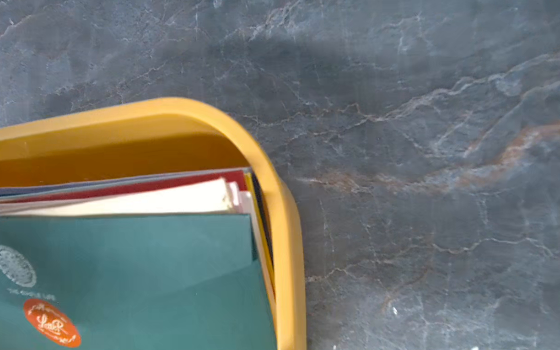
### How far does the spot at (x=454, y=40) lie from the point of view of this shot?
150 millimeters.

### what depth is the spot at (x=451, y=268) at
137 millimeters.

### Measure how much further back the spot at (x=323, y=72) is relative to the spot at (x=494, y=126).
30 millimeters.

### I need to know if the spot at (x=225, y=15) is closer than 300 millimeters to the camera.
Yes.

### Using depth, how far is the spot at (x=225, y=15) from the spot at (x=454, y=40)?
125 millimeters.

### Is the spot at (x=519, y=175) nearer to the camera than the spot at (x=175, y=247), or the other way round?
The spot at (x=175, y=247).

